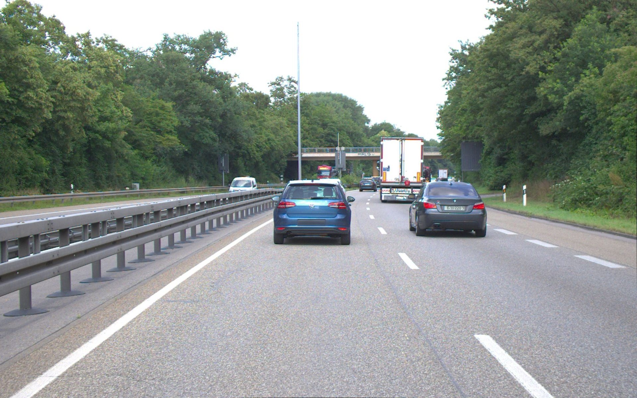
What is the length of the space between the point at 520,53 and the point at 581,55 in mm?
9607

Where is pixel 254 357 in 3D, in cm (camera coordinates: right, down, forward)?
(-52, 137, 968)

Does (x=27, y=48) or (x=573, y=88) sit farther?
(x=27, y=48)

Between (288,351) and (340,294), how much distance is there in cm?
492

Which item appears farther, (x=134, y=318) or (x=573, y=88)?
(x=573, y=88)

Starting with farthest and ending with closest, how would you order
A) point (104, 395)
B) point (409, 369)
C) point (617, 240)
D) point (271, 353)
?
point (617, 240) > point (271, 353) > point (409, 369) > point (104, 395)

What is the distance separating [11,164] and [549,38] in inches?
1204

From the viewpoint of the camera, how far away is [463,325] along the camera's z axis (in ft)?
38.9

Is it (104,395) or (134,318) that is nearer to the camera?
(104,395)

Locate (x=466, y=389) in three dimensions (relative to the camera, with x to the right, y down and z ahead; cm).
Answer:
(110, 141, 830)

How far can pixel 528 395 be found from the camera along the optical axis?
8.15m

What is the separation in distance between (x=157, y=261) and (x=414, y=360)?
11.6m

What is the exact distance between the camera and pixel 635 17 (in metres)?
56.0

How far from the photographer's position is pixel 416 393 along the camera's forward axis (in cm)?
818

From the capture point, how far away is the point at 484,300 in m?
14.2

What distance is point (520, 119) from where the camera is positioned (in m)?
63.1

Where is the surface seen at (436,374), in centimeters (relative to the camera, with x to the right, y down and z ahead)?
(94, 139, 886)

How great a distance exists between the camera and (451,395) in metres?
8.02

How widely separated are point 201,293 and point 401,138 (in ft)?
176

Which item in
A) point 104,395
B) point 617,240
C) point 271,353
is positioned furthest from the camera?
point 617,240

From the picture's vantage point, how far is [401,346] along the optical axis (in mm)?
10331

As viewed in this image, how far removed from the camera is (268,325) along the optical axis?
11.7 m

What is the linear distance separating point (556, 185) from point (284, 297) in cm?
4884
